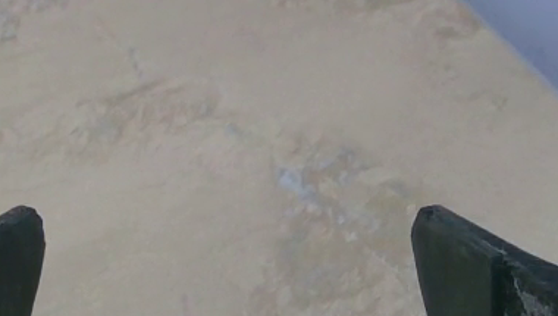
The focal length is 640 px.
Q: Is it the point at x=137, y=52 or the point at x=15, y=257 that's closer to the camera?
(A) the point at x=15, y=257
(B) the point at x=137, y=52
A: (A) the point at x=15, y=257
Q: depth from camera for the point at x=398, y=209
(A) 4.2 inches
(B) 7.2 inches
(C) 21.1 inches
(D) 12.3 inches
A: (D) 12.3 inches
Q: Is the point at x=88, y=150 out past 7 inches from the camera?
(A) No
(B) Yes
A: (B) Yes
